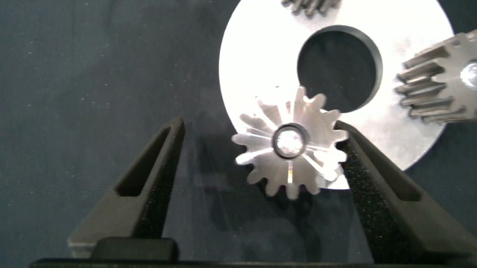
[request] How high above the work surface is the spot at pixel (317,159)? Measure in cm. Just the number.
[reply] 4.1
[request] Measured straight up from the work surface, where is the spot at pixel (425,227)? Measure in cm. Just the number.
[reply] 7.3
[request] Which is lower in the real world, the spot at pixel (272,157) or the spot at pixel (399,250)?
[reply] spot at pixel (272,157)
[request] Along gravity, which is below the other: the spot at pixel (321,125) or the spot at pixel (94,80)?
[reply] spot at pixel (94,80)
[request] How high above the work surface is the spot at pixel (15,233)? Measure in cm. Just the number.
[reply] 0.0
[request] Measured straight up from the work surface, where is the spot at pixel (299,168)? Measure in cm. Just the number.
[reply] 4.0
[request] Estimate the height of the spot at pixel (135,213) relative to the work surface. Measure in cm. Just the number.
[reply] 6.9
